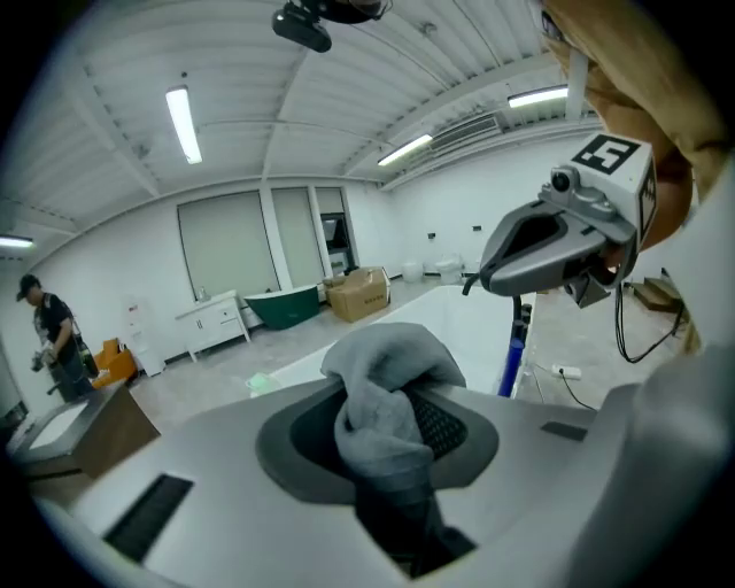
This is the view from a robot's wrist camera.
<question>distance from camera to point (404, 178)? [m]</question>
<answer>~3.61 meters</answer>
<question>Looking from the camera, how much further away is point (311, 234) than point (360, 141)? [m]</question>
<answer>~1.01 meters</answer>
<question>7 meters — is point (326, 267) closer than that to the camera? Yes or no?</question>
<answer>yes</answer>
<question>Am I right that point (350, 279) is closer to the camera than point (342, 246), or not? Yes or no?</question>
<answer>yes</answer>
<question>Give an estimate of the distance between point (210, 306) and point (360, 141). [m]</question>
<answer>~3.56 meters</answer>
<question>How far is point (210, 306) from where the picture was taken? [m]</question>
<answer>~2.00 meters</answer>
